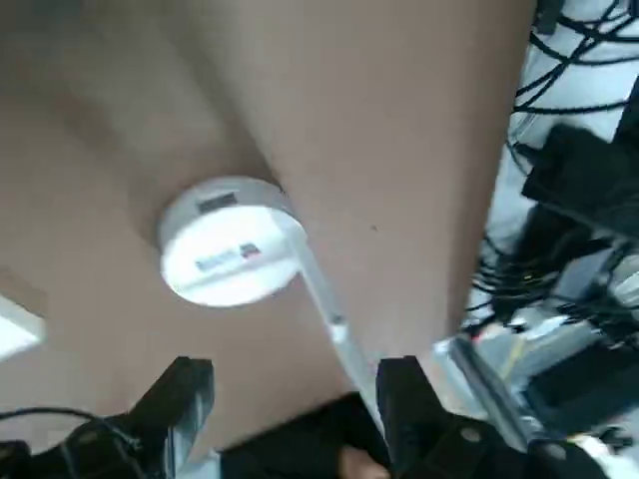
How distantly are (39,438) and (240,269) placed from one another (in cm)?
37.1

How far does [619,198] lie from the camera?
0.405m

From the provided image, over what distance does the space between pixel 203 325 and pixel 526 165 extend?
15.42 inches

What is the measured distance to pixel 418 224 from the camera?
1.413 feet

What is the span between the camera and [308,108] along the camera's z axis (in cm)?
28.1

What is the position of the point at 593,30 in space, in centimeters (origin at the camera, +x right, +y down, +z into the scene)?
(19.5, -15.3, 27.5)

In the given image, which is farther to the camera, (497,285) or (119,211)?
(497,285)

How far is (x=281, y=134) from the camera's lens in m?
0.288

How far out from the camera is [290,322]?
0.481 m

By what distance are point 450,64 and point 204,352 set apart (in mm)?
395

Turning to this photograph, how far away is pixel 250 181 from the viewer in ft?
0.985

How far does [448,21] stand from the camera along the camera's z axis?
271 millimetres

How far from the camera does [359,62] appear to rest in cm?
27.0

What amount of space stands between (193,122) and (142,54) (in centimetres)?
5.0

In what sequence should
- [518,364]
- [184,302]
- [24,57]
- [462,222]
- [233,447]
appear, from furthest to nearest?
1. [518,364]
2. [233,447]
3. [462,222]
4. [184,302]
5. [24,57]

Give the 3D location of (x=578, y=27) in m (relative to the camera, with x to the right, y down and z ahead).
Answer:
(0.186, -0.157, 0.278)

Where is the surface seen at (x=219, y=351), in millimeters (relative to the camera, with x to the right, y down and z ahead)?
(-126, 132, 469)

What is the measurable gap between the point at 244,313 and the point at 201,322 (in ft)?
0.153

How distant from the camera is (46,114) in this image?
0.223m

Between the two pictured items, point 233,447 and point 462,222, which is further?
point 233,447

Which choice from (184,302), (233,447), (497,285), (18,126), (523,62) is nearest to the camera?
(18,126)

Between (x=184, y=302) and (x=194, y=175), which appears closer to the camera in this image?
(x=194, y=175)
